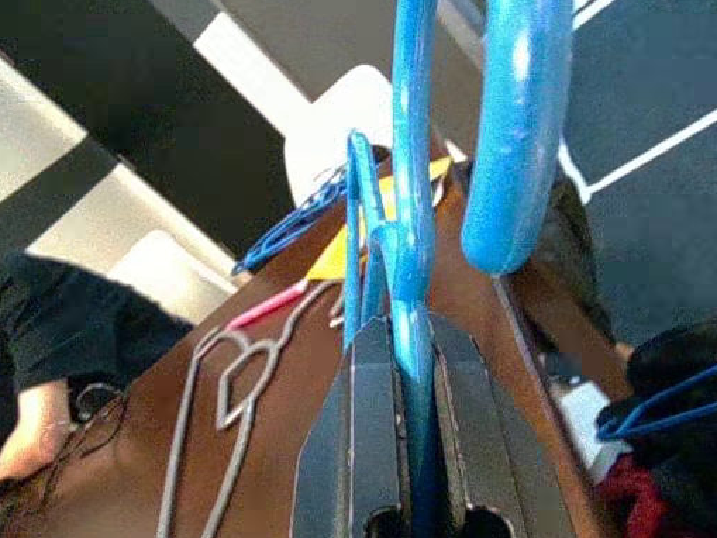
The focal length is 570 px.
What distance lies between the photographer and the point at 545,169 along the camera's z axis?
0.063 meters

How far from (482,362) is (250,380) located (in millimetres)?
401

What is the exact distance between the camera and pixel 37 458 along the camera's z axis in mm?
790

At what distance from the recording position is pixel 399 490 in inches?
2.62

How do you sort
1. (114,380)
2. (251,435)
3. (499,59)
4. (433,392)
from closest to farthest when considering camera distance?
(499,59)
(433,392)
(251,435)
(114,380)

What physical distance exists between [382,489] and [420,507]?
0.54 inches

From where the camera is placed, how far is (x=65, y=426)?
833 mm

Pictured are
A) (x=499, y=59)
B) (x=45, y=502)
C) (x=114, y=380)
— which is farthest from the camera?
(x=114, y=380)

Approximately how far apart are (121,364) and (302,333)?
646 mm

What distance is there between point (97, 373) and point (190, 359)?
1.247 feet

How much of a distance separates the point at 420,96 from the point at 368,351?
43mm

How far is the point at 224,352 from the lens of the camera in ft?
1.841

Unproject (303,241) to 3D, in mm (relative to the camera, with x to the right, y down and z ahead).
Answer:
(-59, -30, 620)

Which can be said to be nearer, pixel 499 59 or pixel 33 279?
pixel 499 59

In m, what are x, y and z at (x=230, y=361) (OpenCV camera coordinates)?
(-0.118, 0.085, 0.532)

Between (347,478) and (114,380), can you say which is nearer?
(347,478)

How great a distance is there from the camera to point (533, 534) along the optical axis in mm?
65

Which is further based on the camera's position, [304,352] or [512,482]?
[304,352]

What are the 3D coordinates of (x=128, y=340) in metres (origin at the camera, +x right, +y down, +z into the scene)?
(-0.410, 0.127, 1.026)

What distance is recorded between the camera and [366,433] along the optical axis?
0.073 metres

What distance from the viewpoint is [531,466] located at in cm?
7.3

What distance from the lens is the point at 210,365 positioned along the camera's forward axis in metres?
0.572

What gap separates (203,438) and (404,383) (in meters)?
0.405
